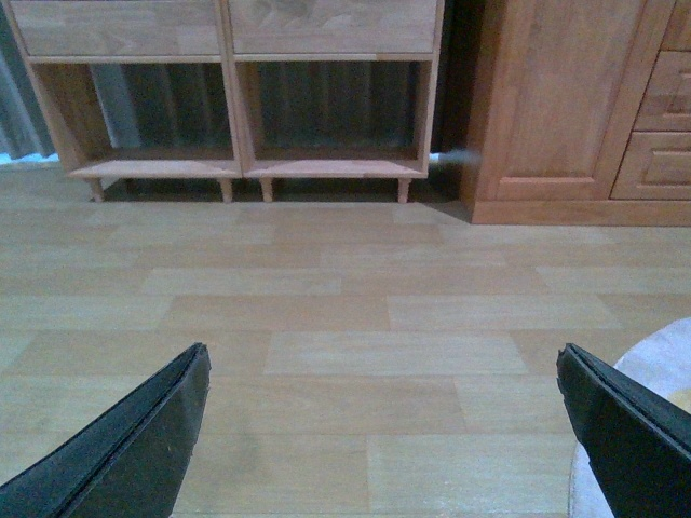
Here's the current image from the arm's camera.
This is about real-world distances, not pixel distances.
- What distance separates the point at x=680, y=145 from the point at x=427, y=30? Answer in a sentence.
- Going straight from the point at x=680, y=145 to the point at x=427, y=30 covers 31.1 inches.
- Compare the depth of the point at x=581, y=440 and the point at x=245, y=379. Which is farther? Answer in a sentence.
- Checking the point at x=581, y=440 against the point at x=245, y=379, the farther from the camera turns out to be the point at x=245, y=379.
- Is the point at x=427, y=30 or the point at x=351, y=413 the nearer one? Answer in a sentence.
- For the point at x=427, y=30 versus the point at x=351, y=413, closer to the camera is the point at x=351, y=413.
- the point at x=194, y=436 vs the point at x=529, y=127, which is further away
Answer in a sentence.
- Comparing the point at x=529, y=127 and the point at x=194, y=436, the more distant object is the point at x=529, y=127.
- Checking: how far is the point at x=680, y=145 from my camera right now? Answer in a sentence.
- From the viewpoint of this photo, the point at x=680, y=145 is 47.6 inches away.
